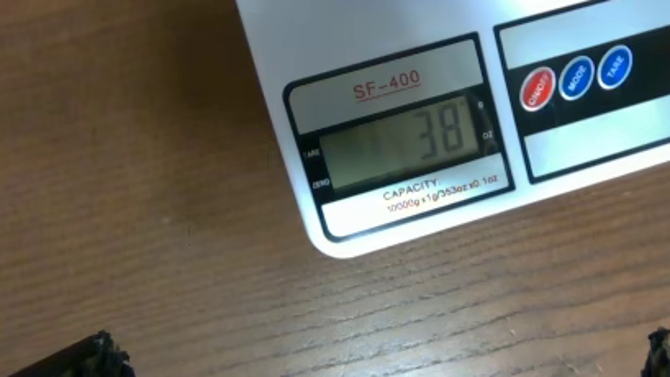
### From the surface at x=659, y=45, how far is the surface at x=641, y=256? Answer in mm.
79 mm

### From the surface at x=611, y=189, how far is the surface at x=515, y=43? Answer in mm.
69 mm

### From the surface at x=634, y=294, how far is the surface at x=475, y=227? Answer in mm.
68 mm

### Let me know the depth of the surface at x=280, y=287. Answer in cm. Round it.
19 cm

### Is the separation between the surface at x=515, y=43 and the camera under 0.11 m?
Nope

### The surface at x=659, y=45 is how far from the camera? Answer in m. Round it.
0.17 m

